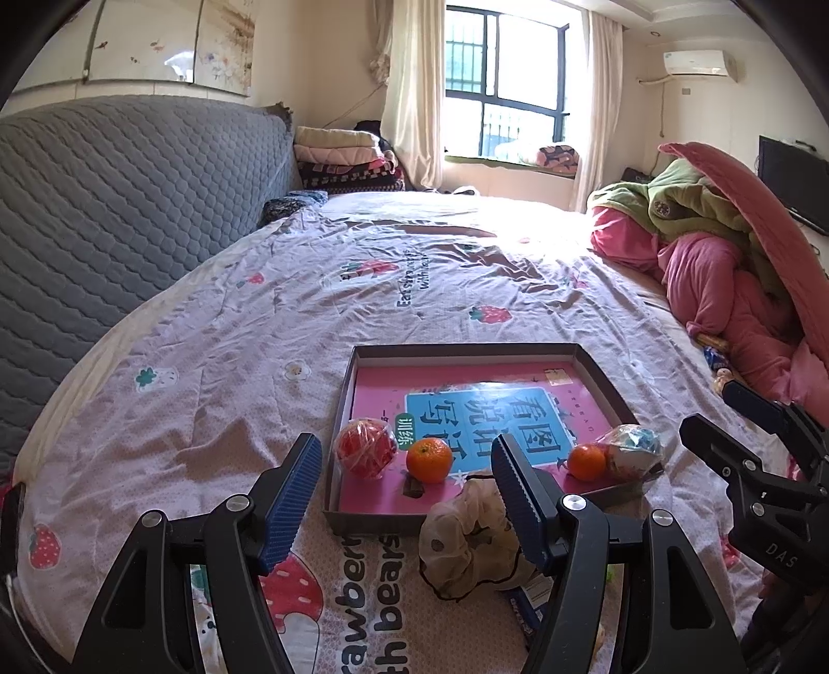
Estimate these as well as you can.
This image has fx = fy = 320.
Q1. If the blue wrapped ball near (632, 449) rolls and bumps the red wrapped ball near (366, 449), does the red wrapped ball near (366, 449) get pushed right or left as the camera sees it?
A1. Left.

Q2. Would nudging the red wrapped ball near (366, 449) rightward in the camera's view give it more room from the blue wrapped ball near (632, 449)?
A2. No.

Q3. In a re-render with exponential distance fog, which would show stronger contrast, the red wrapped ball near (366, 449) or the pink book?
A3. The red wrapped ball.

